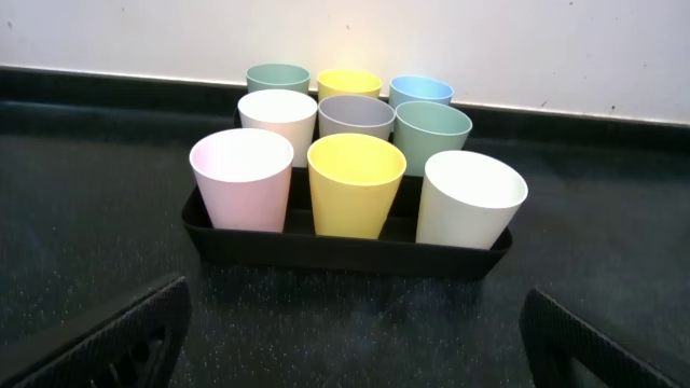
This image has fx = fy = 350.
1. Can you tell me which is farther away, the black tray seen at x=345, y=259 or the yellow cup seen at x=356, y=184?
The black tray is the farther one.
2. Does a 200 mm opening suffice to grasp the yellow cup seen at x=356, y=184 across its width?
yes
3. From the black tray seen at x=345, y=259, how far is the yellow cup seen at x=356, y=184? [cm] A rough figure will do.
~7 cm
